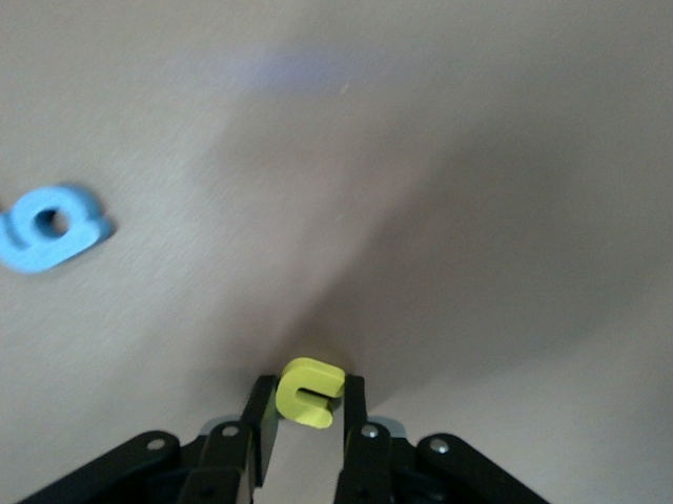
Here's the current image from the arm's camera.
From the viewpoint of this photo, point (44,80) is 13.2cm away.
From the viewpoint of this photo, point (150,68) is 13.3cm away.
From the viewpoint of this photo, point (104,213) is 14.1cm away.
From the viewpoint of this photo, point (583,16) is 13.8cm away.
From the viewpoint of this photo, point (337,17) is 13.4cm away.
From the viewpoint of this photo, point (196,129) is 13.8cm away.
